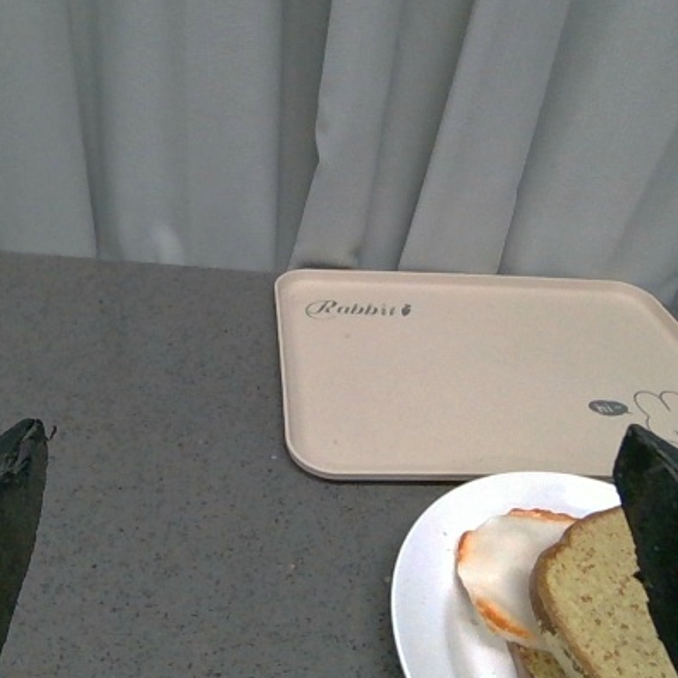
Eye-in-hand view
Pointing the fingers straight at the plate at pixel x=459, y=668 calls for a shift of 8.9 centimetres to the right and 25.8 centimetres down.
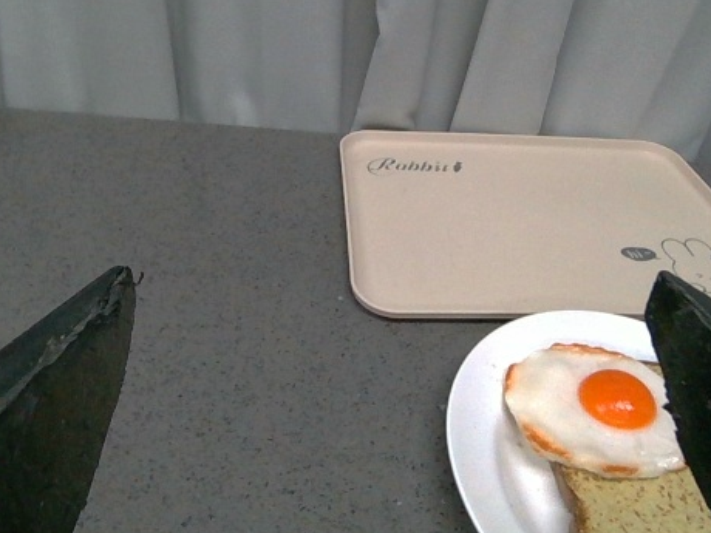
Pointing the fingers straight at the plate at pixel x=506, y=484 calls for a shift of 9.1 centimetres to the right and 26.0 centimetres down.
